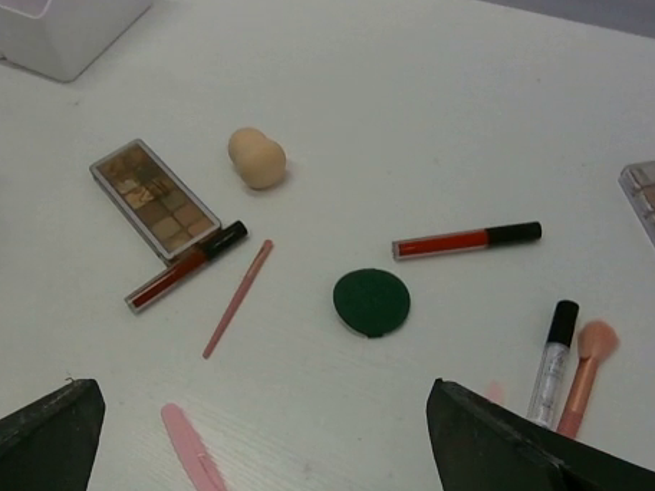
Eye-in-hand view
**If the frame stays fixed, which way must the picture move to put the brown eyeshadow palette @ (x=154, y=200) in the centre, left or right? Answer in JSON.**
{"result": "right"}

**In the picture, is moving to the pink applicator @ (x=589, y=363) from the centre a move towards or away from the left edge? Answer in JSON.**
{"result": "away from"}

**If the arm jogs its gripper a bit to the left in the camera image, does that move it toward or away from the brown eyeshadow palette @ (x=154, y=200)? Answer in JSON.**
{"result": "toward"}

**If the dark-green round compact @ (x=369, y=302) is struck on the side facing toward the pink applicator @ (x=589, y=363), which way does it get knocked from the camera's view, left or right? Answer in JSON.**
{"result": "left"}

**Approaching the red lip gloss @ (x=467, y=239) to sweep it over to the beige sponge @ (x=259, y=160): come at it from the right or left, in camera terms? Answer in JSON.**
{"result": "right"}

